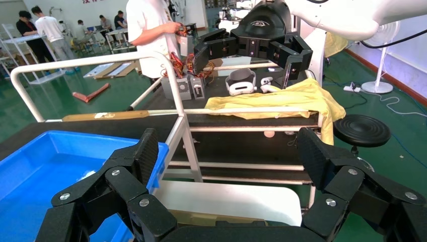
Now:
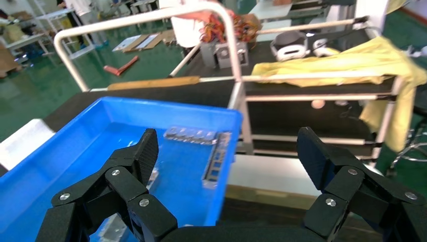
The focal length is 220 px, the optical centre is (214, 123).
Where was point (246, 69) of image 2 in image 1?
[202, 102]
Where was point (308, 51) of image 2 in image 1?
[255, 87]
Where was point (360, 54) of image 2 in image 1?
[294, 92]
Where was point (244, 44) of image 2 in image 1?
[200, 80]
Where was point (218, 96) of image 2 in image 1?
[160, 130]
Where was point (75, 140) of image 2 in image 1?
[15, 171]
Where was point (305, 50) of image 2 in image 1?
[253, 86]
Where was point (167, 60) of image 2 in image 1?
[138, 88]
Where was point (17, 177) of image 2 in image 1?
out of view
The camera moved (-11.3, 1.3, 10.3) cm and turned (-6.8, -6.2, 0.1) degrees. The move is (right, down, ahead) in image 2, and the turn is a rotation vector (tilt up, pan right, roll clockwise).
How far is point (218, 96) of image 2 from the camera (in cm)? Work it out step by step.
Match in image 1: (160, 130)
Lens distortion: small
Corrected for the turn = (160, 130) rotated by (6.8, 6.2, -0.1) degrees = (185, 104)
Disparity in x = 185 - 218 = -33 px
Pixels from centre = 185 - 214 = -29 px
Depth = (focal length * move right - pixels from centre * move ahead) / disparity = (220 * (-11.3) - (-29) * 10.3) / (-33) = (-2486 - (-298.7)) / (-33) = -2187.3 / (-33) = 66.3 cm
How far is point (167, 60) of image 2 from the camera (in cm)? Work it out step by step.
Match in image 1: (138, 88)
Lens distortion: small
Corrected for the turn = (138, 88) rotated by (6.8, 6.2, -0.1) degrees = (162, 62)
Disparity in x = 162 - 167 = -5 px, too small to triangulate
Depth ≈ 402.7 cm
